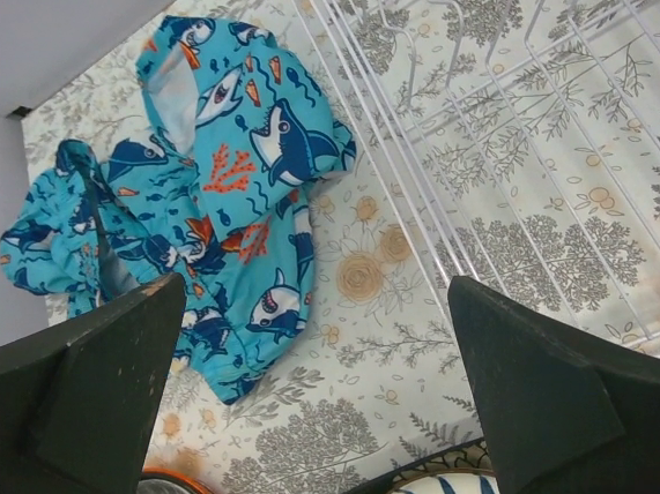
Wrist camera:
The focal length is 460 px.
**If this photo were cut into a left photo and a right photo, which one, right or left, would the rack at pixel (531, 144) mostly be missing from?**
left

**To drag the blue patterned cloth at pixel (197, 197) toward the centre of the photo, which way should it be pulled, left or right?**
right

